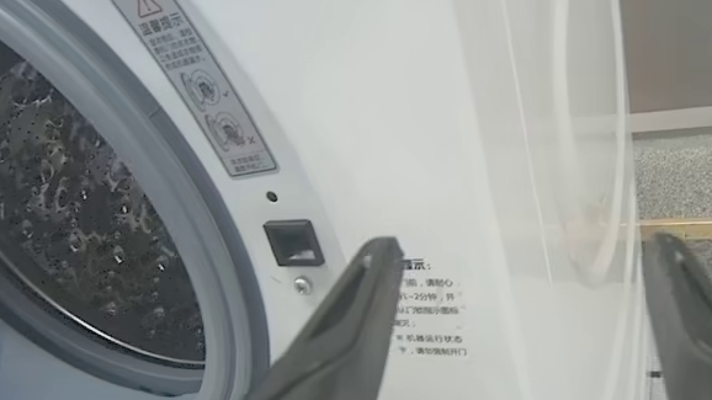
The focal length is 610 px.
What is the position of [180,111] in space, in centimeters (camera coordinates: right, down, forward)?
(-6.7, -3.6, 26.3)

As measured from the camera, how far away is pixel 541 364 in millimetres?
243

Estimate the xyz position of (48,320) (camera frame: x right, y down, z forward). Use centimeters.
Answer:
(-21.7, 8.6, 51.6)

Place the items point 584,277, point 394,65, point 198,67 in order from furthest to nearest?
1. point 584,277
2. point 198,67
3. point 394,65

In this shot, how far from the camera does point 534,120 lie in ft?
0.769

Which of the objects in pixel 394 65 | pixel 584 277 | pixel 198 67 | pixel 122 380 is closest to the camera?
pixel 394 65

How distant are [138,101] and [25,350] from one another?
0.303 meters

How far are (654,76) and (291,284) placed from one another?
3.215 ft

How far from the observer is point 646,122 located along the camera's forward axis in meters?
1.056

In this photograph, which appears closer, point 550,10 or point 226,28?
point 226,28

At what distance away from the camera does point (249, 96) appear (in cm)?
24.2

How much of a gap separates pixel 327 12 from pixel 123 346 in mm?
400

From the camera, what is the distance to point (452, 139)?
0.195m

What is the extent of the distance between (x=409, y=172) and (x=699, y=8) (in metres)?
0.989

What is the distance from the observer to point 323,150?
0.220 m

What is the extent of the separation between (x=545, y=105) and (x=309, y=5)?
11.0 cm

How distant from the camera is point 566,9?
11.89 inches

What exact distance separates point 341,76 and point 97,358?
1.243ft

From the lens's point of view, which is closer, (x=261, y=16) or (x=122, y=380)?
(x=261, y=16)

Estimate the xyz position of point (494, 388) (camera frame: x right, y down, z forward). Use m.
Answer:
(0.053, 0.074, 0.236)

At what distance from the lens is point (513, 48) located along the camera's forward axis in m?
0.210

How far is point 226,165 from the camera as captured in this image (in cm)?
26.7
